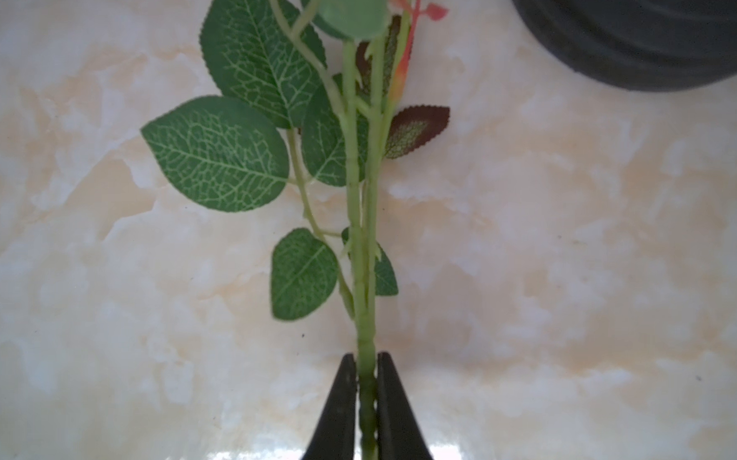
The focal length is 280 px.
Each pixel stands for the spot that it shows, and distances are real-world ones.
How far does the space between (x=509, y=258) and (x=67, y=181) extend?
0.184 metres

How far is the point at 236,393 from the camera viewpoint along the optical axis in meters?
0.115

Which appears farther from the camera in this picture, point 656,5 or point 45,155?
point 45,155

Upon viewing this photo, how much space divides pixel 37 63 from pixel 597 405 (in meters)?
0.261

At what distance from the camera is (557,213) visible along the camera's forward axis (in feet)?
0.342

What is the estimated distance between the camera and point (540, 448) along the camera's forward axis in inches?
4.28

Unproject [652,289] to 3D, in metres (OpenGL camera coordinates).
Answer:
(0.103, -0.020, -0.104)

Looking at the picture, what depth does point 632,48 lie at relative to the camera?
0.091 meters

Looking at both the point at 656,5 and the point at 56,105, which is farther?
the point at 56,105

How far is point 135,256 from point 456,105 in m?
0.141

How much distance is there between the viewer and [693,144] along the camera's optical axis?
101 mm

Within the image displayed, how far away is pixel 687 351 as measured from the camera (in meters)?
0.105

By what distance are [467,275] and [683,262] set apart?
77mm

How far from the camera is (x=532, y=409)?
0.108 m

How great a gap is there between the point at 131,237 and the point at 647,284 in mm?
201

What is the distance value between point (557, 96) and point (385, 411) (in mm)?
114

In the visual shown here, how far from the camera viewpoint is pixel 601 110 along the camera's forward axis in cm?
10.2

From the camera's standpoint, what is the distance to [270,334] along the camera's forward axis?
0.113 meters

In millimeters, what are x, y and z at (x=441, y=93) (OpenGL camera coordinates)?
(28, 49, -105)

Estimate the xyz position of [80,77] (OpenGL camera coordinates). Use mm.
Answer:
(-123, 61, -114)
